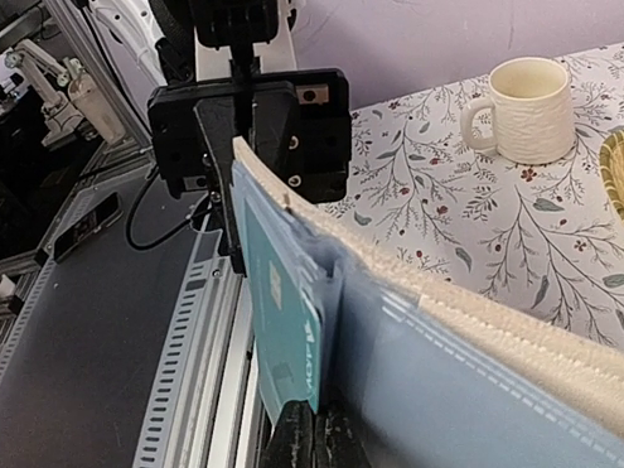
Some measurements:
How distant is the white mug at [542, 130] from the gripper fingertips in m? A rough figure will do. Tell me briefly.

The gap is 0.40m.

